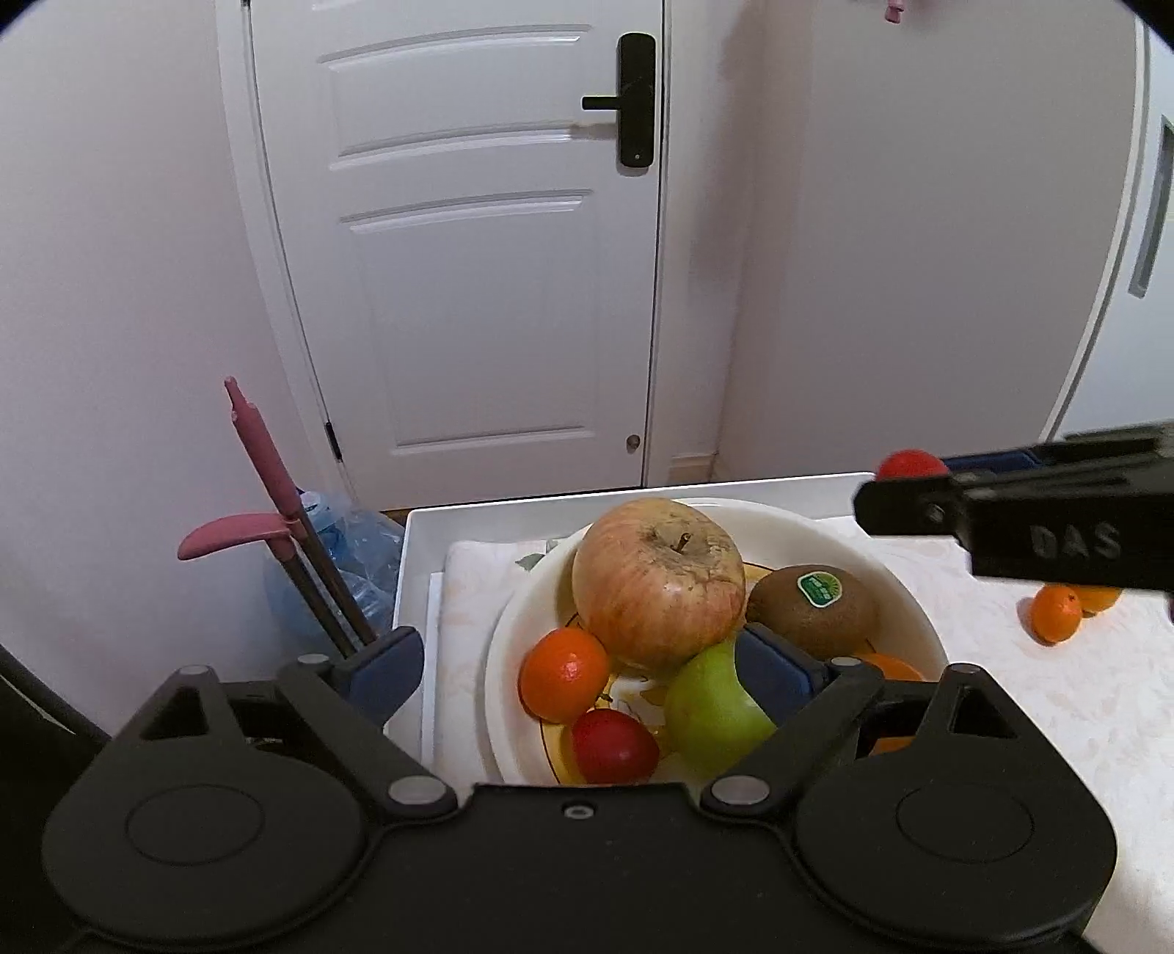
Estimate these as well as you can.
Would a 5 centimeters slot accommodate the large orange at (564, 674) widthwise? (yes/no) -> yes
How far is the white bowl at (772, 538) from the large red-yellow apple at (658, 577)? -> about 10.2 centimeters
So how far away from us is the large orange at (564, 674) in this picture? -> about 19.7 centimeters
